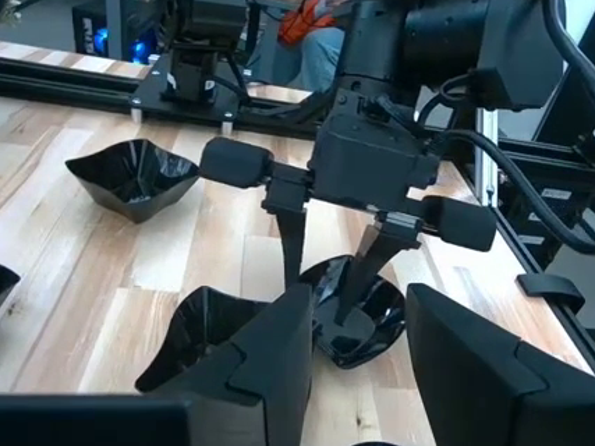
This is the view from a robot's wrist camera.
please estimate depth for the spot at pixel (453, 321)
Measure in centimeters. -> 8.1 centimetres.
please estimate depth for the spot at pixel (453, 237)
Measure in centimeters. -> 26.1 centimetres.
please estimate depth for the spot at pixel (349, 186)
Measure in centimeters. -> 25.2 centimetres.
